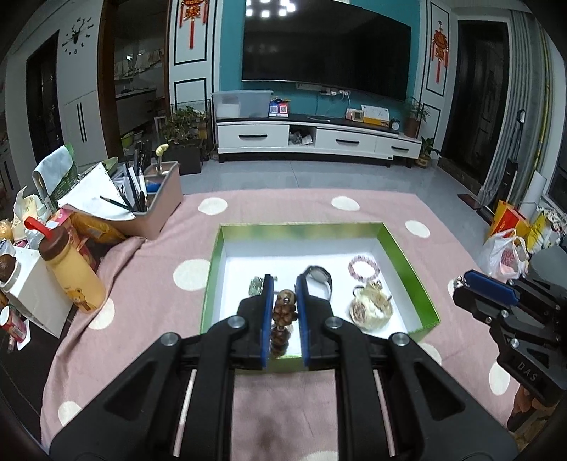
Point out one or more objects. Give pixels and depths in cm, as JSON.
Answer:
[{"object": "green box", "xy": [407, 262], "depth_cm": 28.0}, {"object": "dotted pink worktop", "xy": [148, 283], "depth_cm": 30.7}]

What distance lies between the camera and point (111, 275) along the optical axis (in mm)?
291

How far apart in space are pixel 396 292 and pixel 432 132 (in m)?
2.737

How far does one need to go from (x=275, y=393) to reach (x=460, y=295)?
0.219 m

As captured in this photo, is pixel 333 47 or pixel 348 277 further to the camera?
pixel 333 47

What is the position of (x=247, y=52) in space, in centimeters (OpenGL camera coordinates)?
(-31.1, 150.4, -144.9)

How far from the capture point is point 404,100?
179.2cm

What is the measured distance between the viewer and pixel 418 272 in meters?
0.358

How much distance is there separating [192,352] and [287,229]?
0.280 metres

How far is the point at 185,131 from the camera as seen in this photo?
65.47 inches

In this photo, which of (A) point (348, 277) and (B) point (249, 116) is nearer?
(A) point (348, 277)

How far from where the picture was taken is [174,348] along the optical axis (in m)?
0.061

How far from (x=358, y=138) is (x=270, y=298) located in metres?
2.013

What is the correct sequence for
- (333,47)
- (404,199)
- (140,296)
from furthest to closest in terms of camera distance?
(333,47)
(404,199)
(140,296)

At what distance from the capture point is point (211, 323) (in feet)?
0.741

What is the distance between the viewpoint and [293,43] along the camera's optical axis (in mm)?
1430

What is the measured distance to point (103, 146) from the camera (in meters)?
1.759

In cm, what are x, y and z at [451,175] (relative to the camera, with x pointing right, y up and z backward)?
(215.1, 63.5, -211.9)
